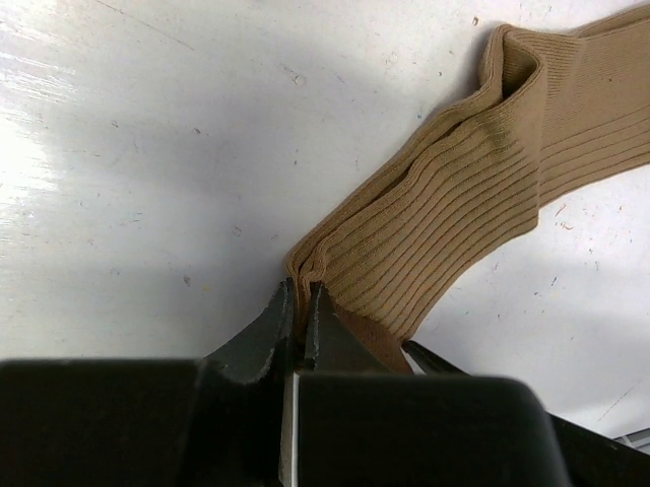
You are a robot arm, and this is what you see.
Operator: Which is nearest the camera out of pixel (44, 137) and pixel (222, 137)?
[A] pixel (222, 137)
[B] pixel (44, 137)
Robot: [B]
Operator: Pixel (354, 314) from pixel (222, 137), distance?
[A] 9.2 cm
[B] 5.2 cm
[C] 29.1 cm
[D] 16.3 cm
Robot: [A]
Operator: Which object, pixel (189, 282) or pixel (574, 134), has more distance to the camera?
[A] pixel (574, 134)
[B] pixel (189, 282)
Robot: [A]
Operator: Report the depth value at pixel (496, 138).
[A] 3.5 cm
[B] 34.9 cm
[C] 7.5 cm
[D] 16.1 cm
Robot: [D]
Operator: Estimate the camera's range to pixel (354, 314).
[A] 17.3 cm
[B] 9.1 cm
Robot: [A]
